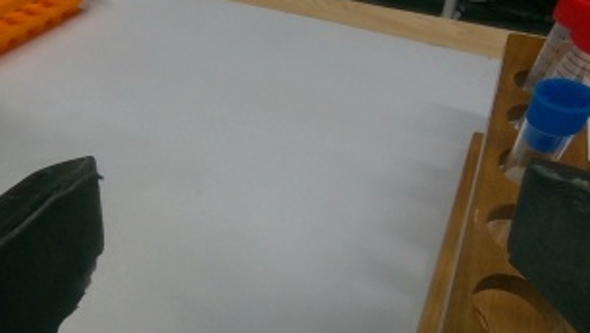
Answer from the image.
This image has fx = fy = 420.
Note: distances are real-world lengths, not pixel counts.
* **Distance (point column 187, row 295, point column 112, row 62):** 10.1 inches
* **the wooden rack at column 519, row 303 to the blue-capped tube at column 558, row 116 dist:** 2.2 inches
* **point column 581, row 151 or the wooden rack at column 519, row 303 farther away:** Point column 581, row 151
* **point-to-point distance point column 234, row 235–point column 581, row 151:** 6.6 inches
